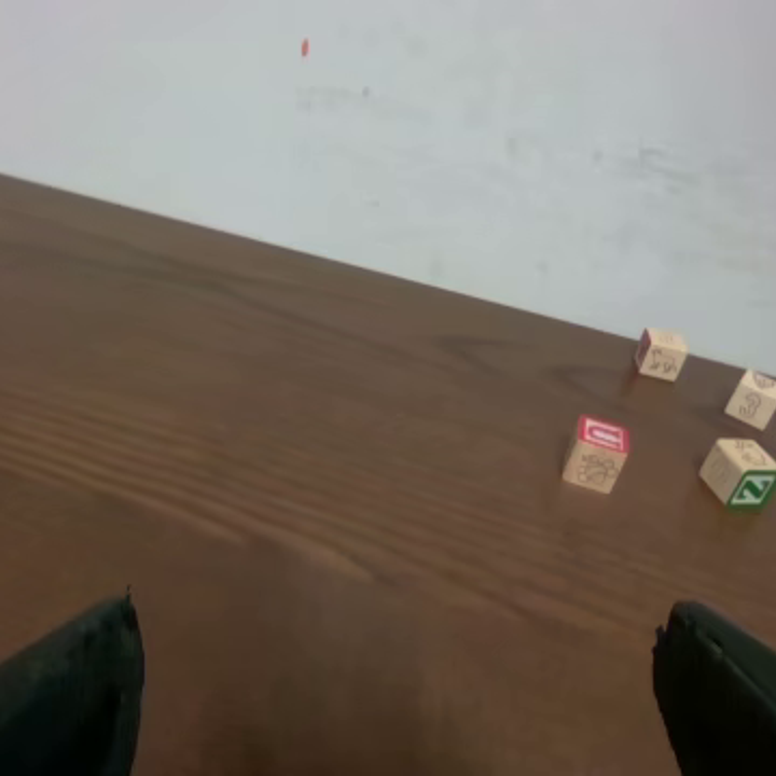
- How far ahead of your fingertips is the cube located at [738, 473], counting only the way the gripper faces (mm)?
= 283
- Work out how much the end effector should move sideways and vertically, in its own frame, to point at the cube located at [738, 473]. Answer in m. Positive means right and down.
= 0.201, 0.157
